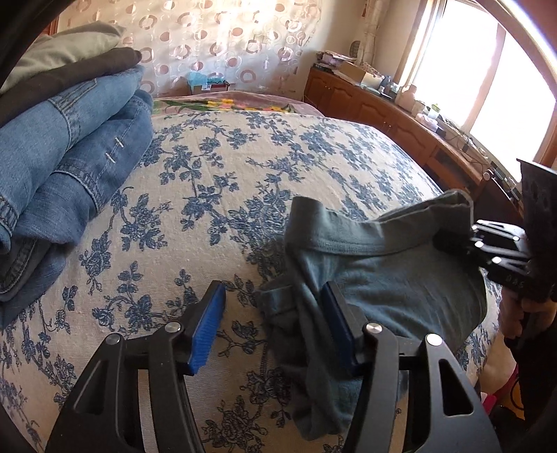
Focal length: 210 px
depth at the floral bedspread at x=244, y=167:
8.1 inches
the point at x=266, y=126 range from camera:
11.0 inches
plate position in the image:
no plate visible
